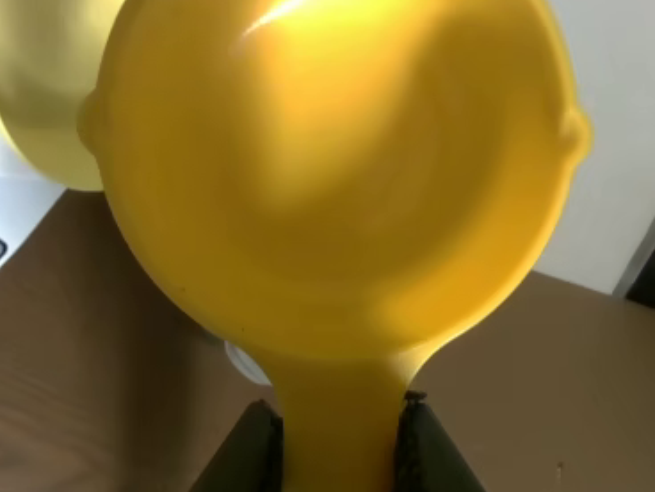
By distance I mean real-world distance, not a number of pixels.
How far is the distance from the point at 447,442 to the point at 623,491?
34.97 inches

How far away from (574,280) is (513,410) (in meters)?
0.25

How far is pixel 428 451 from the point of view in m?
0.08

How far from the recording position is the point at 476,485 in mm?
67

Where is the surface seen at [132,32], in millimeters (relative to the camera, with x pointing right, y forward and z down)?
(-29, 85, -31)

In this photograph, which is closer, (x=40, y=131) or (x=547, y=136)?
(x=547, y=136)

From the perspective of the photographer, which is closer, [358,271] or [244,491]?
[244,491]

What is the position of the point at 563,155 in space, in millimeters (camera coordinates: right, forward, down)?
(32, 78, -12)

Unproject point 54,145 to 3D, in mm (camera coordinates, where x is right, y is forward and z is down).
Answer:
(-124, 264, -46)

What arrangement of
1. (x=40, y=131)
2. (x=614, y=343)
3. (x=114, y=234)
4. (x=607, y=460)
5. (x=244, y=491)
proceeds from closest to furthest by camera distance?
(x=244, y=491)
(x=40, y=131)
(x=114, y=234)
(x=607, y=460)
(x=614, y=343)

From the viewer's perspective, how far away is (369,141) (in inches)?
3.97

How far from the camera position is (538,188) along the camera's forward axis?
0.08 metres

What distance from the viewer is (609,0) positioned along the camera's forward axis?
501 millimetres

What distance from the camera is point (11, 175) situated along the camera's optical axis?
28.1cm

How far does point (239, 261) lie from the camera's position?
0.10m

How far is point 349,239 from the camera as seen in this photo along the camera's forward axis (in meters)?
0.10

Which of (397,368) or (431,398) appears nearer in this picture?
(397,368)

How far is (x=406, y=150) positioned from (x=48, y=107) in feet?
0.73

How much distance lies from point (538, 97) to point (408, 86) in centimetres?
2.5

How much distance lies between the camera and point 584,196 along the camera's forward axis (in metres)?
0.77

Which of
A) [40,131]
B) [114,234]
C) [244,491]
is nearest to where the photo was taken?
[244,491]

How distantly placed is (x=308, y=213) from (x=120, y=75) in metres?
0.04

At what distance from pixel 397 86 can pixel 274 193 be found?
2.8 centimetres
